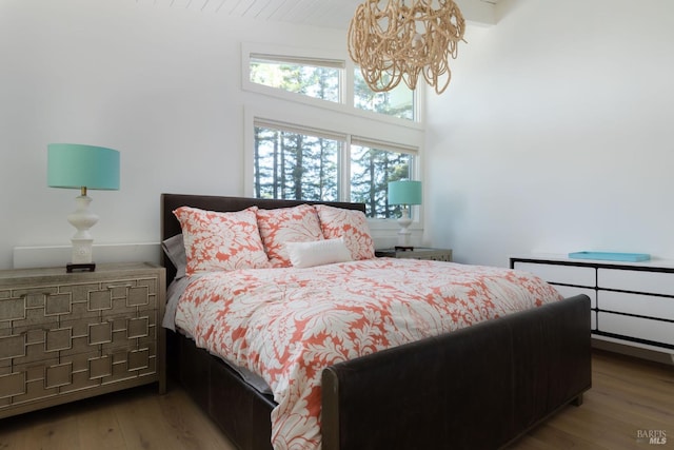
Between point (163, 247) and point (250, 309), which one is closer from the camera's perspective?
point (250, 309)

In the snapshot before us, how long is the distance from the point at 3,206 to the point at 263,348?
1977 millimetres

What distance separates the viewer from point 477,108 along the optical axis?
3.87 metres

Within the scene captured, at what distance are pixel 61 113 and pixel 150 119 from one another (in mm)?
505

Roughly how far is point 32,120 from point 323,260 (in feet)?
6.40

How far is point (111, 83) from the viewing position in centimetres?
252

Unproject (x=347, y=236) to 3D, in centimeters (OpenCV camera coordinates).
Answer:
(8, 9, 292)

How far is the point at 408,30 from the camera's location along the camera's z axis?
6.14 ft

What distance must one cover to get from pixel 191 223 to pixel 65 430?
1.19 metres

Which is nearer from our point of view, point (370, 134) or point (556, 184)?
point (556, 184)

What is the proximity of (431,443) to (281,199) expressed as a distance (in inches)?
90.4

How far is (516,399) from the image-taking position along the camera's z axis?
4.99 ft

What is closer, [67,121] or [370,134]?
[67,121]

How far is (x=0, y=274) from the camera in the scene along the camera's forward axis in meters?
1.84

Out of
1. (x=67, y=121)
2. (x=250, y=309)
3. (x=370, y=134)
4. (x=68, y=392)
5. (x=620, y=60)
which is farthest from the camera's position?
(x=370, y=134)

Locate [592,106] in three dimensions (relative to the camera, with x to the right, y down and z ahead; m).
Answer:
(2.02, -0.93, 3.00)

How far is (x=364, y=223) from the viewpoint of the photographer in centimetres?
317

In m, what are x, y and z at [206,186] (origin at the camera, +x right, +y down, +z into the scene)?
(-1.00, -0.30, 2.91)

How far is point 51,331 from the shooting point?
71.4 inches

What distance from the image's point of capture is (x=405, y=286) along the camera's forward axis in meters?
1.69

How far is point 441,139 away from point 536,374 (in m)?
3.08

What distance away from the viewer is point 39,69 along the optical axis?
2.29m

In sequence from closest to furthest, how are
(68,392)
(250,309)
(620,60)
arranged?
(250,309)
(68,392)
(620,60)
